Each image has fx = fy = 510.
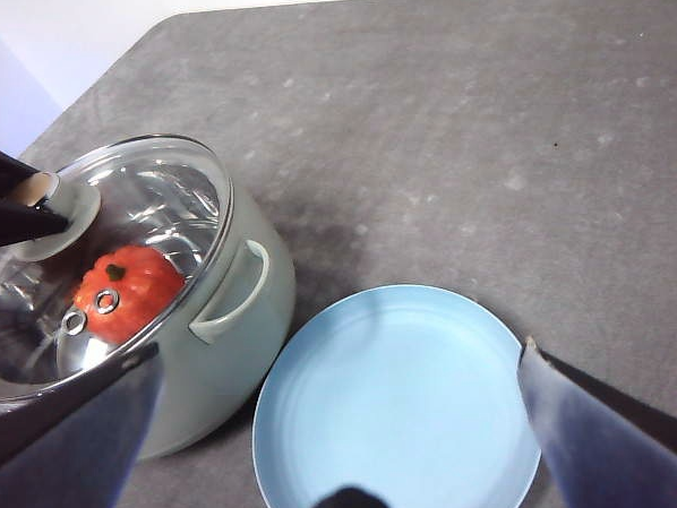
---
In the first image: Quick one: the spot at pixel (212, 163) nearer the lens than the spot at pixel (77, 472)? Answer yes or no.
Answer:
no
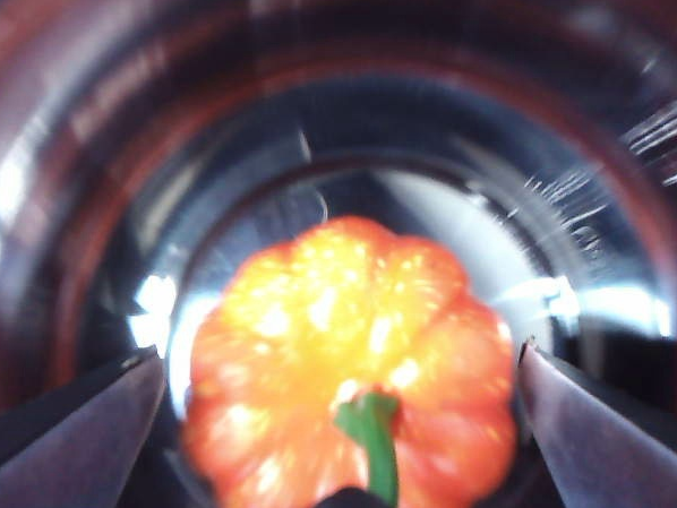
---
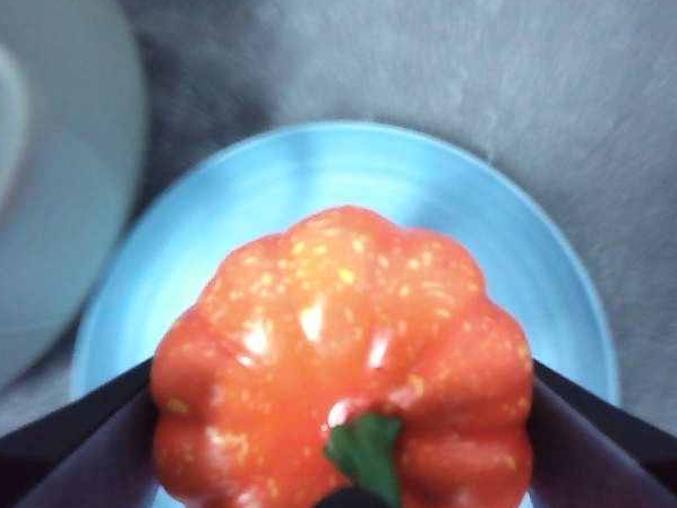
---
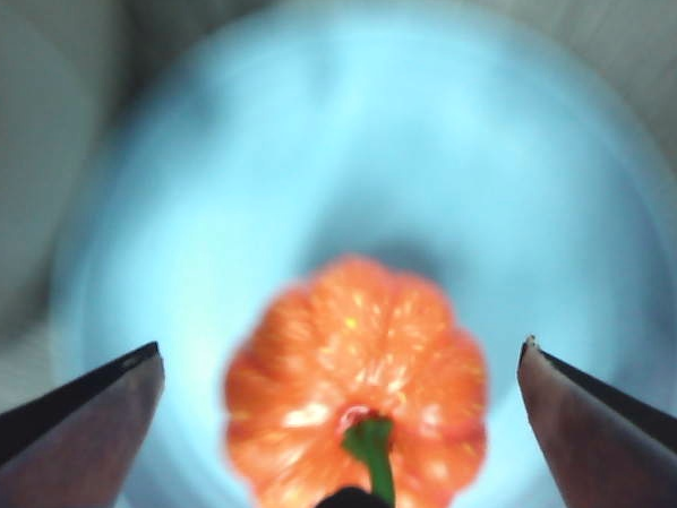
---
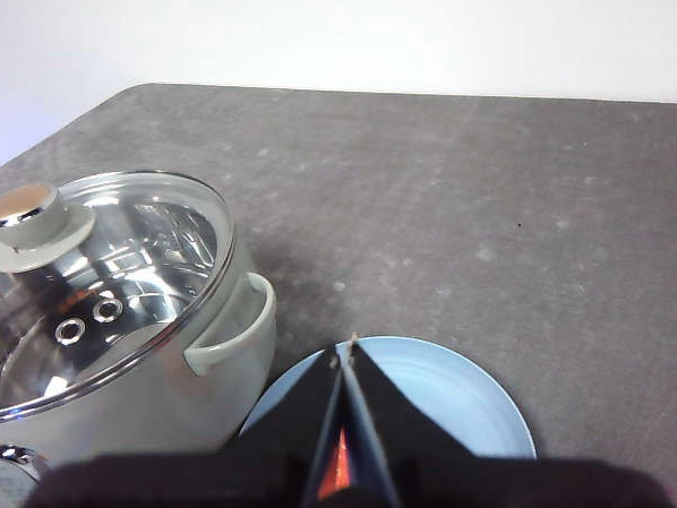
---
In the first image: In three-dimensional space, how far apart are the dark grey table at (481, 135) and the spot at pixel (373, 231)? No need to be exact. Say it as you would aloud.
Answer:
one hundred fifty-one millimetres
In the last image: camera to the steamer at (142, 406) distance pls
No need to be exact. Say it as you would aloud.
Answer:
three hundred millimetres
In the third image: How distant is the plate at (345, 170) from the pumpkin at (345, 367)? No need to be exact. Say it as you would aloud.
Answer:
one hundred forty-one millimetres
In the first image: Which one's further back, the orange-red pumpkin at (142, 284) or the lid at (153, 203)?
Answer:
the lid
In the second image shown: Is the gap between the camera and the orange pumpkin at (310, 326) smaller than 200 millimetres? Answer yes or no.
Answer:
yes
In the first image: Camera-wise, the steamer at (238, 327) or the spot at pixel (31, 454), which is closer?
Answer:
the spot at pixel (31, 454)
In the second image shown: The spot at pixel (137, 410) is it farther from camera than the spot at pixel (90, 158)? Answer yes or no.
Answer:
no
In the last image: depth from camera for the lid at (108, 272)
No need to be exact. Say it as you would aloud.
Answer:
four hundred fifty-nine millimetres
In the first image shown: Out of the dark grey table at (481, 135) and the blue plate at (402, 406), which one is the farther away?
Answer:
the dark grey table
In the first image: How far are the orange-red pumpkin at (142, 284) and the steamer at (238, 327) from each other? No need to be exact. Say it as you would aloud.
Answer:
ninety-six millimetres
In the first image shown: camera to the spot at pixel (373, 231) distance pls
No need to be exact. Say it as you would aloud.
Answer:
four hundred eighty-three millimetres
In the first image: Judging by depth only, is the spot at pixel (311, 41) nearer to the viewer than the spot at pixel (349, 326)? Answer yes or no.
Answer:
no
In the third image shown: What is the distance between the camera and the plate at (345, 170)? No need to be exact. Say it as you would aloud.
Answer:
two hundred nineteen millimetres
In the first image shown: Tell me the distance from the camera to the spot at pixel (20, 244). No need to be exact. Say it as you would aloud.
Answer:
three hundred forty-six millimetres
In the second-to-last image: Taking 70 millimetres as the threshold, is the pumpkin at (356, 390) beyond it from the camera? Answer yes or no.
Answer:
yes
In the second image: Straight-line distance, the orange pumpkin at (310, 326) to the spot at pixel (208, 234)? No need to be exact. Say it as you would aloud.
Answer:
eighty-nine millimetres
